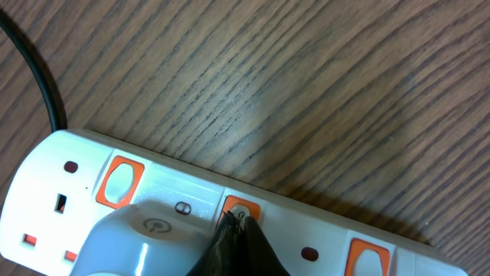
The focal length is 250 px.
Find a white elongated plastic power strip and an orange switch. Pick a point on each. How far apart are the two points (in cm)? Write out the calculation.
White elongated plastic power strip: at (44, 227), depth ≈ 10.9 cm
Orange switch: at (125, 172), depth ≈ 11.1 cm
Difference in the image plane ≈ 4.3 cm
Depth difference = 11.1 - 10.9 = 0.2 cm
Distance = √(difference in the image plane² + depth difference²) = √(4.3² + 0.2²) = 4.3 cm
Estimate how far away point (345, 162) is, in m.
0.121
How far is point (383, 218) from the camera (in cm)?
11.9
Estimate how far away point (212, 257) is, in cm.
6.2
